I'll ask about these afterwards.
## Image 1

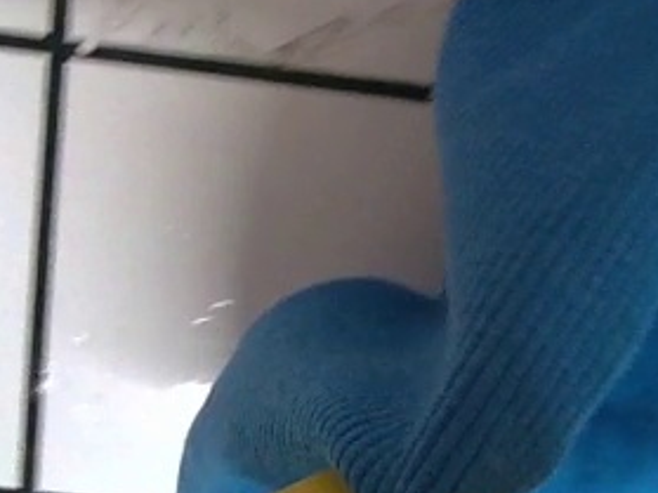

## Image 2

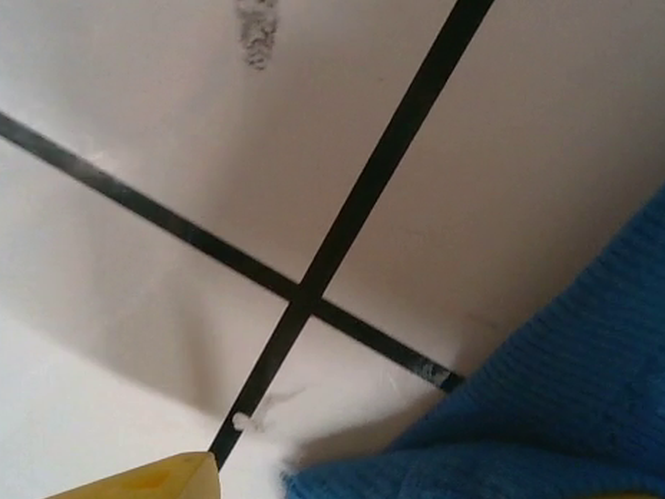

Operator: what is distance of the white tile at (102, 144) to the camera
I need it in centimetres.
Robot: 8.8 cm
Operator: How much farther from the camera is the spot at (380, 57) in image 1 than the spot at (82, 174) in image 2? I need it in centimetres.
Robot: 9.7 cm
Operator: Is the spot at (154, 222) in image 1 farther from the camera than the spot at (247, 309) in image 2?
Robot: yep
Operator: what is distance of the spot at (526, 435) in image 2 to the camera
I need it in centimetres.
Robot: 8.4 cm
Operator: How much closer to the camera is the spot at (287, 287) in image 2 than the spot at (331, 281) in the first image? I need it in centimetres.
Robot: 11.0 cm
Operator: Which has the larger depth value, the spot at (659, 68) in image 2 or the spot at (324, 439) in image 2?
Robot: the spot at (324, 439) in image 2
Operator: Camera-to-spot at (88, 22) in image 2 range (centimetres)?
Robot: 8.2 cm
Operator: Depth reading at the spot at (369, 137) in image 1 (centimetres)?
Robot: 19.2 cm
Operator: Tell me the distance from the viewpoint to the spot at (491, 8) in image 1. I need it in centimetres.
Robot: 16.1 cm
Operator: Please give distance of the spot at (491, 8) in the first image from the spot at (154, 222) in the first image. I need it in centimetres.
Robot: 8.3 cm
